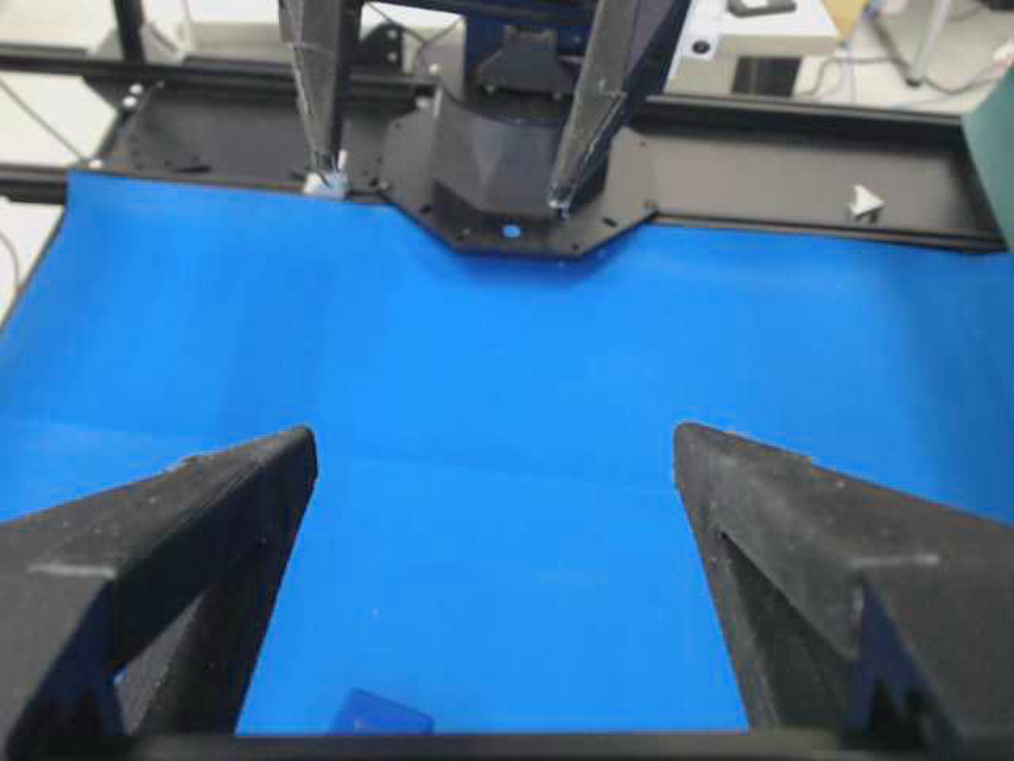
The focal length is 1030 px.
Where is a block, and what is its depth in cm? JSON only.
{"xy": [382, 715], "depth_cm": 44.2}
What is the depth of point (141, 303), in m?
0.650
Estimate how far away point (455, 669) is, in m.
0.498
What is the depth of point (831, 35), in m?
1.020
